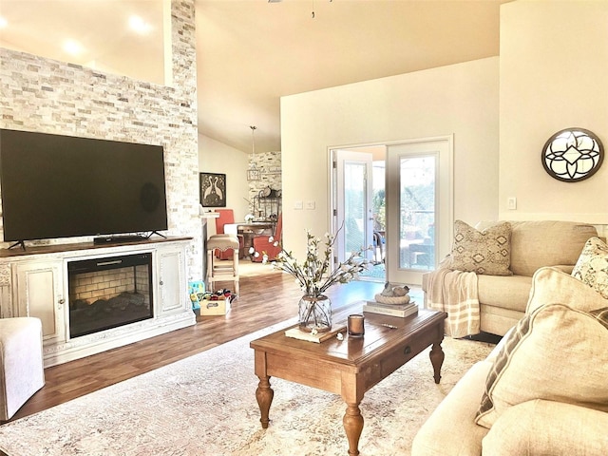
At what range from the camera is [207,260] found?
588 cm

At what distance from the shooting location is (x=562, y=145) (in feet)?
13.3

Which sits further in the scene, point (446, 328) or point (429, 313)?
point (446, 328)

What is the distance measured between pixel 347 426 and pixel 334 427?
38 cm

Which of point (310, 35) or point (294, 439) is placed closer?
point (294, 439)

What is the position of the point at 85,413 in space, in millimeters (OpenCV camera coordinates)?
(-1227, 1041, 2516)

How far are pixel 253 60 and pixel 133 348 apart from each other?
391 cm

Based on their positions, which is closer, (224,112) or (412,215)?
(412,215)

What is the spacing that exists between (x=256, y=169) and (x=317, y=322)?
27.6 ft

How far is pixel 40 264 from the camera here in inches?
126

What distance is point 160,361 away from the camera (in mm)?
3359

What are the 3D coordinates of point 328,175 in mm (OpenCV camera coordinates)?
(355, -773, 6582)

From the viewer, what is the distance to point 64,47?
5.79 m

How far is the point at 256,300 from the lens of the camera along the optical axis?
17.4 ft

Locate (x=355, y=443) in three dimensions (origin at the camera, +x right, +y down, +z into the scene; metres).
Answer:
(0.23, 0.95, 1.98)

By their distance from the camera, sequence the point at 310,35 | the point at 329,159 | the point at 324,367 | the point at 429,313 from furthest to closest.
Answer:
the point at 329,159, the point at 310,35, the point at 429,313, the point at 324,367

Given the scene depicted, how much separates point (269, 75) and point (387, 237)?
2.77 metres

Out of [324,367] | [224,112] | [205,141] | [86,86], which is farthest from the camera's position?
[205,141]

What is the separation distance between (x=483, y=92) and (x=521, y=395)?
15.3 feet

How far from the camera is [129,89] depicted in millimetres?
4133

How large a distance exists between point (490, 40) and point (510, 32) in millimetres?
460

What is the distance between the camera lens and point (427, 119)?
555 centimetres

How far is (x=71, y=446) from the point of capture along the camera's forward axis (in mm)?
2182
